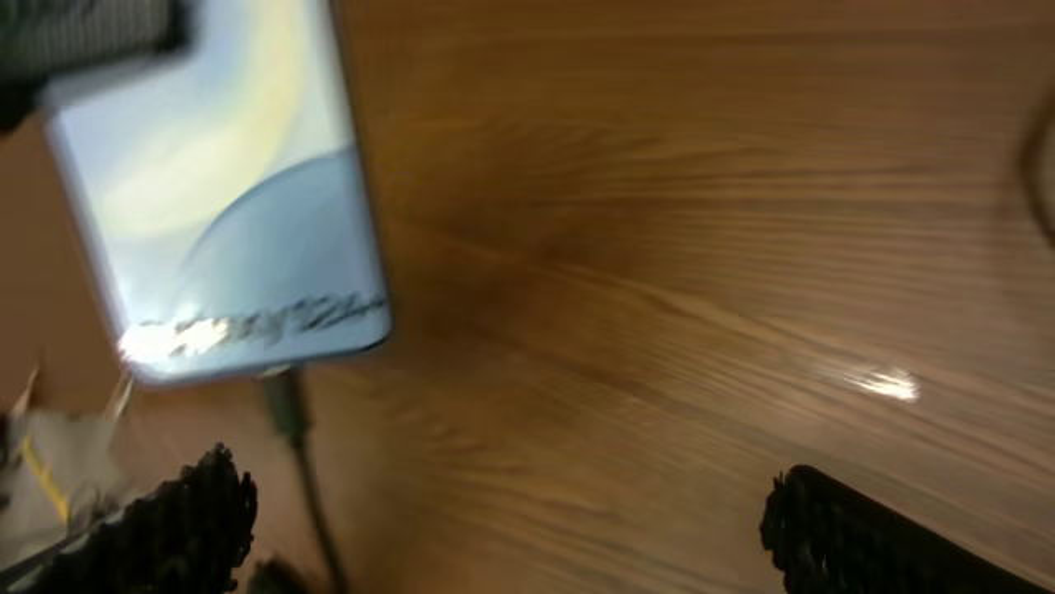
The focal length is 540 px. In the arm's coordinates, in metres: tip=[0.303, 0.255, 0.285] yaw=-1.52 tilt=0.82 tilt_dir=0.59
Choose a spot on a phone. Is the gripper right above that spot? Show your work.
Phone: at (203, 134)
Going straight down, the gripper lands at: (745, 448)
Error right in the image ~ -0.080 m
Error up in the image ~ 0.082 m
Image right, in the arm's axes = (cos(yaw), sin(yaw)) = (cos(-1.52), sin(-1.52)) = (0.051, -0.999)
Image up, in the arm's axes = (-sin(yaw), cos(yaw)) = (0.999, 0.051)
Move = error right * image right + error up * image up = -0.080 * (0.051, -0.999) + 0.082 * (0.999, 0.051) = (0.078, 0.084) m
New position = tip + move = (0.303, 0.255) + (0.078, 0.084) = (0.381, 0.339) m
Distance to move = sqrt(0.078**2 + 0.084**2) = 0.115 m
Lined up (within 0.02 m)? 0.115 >= 0.02, so no
